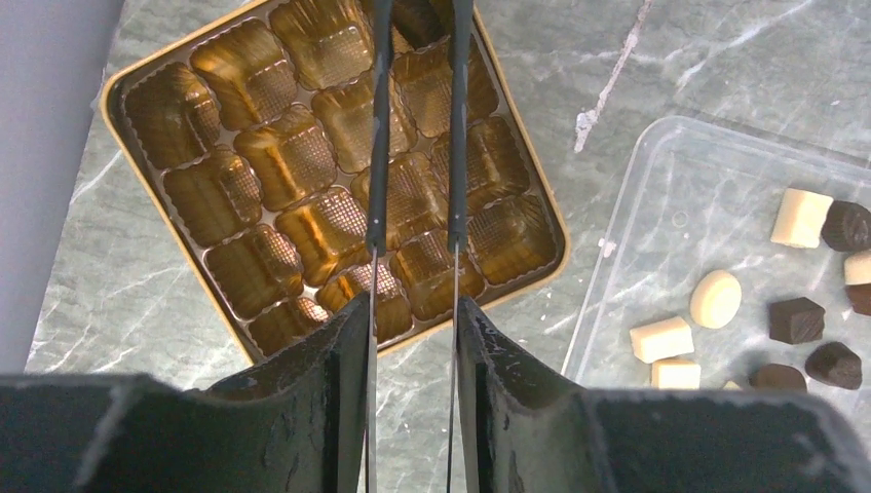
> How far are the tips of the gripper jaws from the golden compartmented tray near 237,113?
154 millimeters
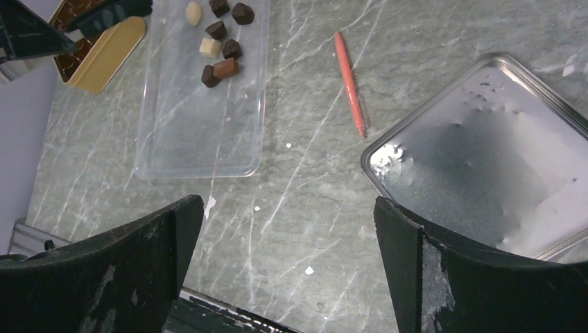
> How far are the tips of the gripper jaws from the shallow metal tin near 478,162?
243 millimeters
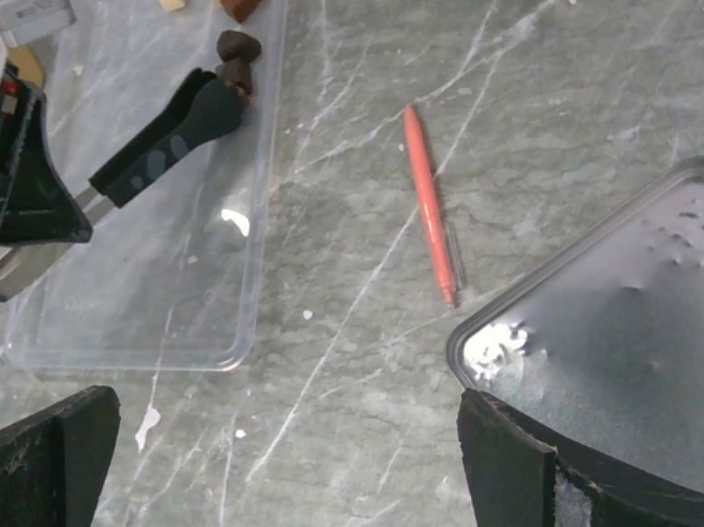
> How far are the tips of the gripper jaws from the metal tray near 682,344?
261 millimeters
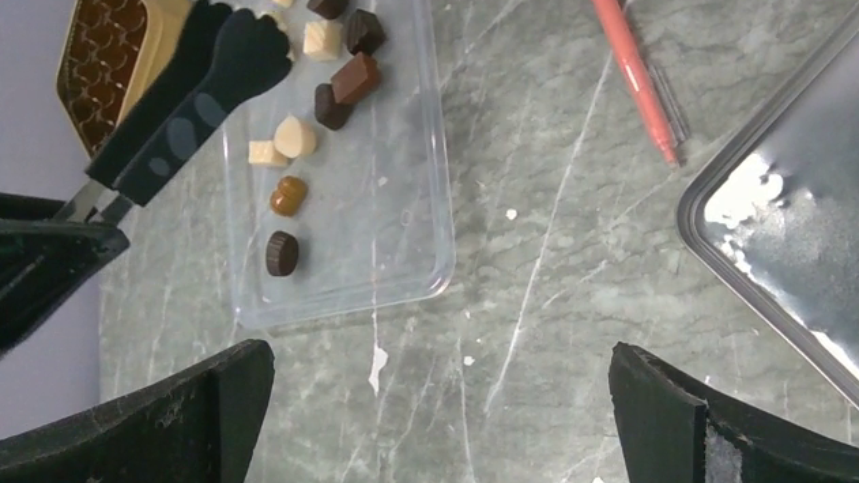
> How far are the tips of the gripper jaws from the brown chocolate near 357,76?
307 millimeters
